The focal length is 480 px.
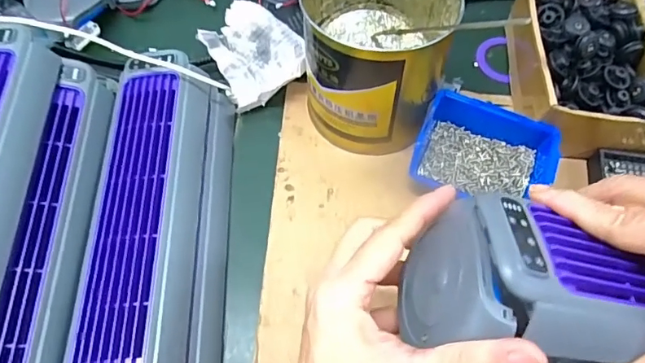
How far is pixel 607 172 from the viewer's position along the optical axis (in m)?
0.41

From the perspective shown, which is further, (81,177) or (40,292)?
(81,177)

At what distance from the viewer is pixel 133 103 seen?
1.365 ft

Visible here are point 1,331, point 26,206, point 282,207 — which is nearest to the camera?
point 1,331

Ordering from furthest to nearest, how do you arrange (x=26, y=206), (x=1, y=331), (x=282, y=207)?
(x=282, y=207), (x=26, y=206), (x=1, y=331)

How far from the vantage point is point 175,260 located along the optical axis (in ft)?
1.14

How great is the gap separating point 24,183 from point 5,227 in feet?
0.11

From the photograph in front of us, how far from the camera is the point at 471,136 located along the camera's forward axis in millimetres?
428

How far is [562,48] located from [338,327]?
0.33 metres

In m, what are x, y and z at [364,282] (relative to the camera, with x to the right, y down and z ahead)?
(0.020, 0.046, 0.217)

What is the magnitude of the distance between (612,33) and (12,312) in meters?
0.51

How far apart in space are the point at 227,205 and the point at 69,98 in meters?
0.15

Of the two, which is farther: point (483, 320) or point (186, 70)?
point (186, 70)

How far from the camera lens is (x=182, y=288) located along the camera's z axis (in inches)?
13.60

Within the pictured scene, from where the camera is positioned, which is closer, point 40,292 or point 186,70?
point 40,292

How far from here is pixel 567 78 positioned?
0.39 m

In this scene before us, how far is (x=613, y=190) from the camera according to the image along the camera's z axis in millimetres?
240

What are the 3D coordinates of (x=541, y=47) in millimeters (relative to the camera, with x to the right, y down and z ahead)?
(188, -114, 402)

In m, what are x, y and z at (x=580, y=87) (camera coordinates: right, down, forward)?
(0.217, -0.078, 0.392)

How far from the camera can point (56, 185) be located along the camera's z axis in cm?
36.3

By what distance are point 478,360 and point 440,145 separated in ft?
0.86

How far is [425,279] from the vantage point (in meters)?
0.24

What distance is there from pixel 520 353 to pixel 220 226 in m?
0.28
